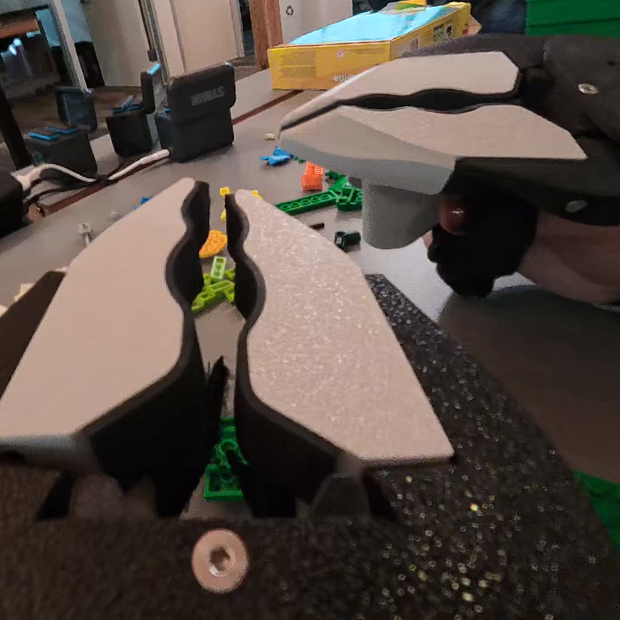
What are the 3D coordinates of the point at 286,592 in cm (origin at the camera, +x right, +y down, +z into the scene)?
(-0.3, 2.7, 5.3)

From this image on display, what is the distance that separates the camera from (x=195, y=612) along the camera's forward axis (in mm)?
50

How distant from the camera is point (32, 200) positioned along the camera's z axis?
0.422 metres

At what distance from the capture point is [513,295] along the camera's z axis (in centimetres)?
26.4

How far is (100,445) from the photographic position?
0.064m

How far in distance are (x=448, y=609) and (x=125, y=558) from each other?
0.032 m

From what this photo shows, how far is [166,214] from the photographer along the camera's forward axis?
105 mm

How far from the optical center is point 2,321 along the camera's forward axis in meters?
0.075

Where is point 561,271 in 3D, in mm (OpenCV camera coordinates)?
(104, -20, 229)

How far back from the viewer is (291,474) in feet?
0.254

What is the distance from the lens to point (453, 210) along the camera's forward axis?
0.176 m

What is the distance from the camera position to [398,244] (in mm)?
198

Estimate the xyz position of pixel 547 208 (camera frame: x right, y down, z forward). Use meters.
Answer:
(0.070, -0.033, 0.160)
